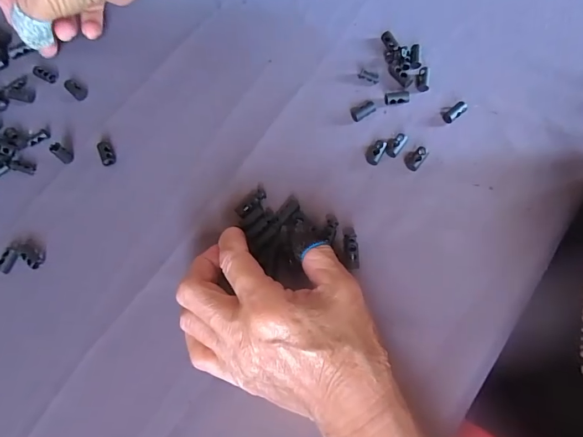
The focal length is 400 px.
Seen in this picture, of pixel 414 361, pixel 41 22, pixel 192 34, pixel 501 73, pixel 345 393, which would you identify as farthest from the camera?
pixel 192 34

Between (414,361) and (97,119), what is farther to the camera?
(97,119)

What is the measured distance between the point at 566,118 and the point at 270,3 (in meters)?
0.264

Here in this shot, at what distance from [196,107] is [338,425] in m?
0.255

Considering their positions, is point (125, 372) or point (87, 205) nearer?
point (125, 372)

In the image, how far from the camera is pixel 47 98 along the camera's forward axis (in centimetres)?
33.4

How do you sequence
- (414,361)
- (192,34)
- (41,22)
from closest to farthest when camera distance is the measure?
(414,361) < (41,22) < (192,34)

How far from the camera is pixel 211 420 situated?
0.825 ft

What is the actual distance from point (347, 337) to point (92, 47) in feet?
1.061

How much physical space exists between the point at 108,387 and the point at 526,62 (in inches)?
15.64

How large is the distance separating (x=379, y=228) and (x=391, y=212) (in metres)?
0.016

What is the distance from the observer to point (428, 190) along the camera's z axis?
29.2 centimetres

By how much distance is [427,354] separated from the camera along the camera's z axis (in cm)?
26.3

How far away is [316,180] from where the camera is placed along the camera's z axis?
11.87 inches

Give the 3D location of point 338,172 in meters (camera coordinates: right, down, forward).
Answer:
(0.036, -0.035, 0.303)

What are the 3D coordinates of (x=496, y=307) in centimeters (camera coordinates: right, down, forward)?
(14.3, 6.2, 27.6)

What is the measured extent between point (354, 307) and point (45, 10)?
0.981 ft

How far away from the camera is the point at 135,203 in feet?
0.996

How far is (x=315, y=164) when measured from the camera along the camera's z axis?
305mm

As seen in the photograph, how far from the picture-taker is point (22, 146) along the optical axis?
316 millimetres

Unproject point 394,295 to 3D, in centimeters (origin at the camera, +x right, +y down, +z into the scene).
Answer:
(7.1, 5.3, 27.2)

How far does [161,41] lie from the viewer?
0.355 metres

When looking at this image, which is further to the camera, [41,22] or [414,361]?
[41,22]
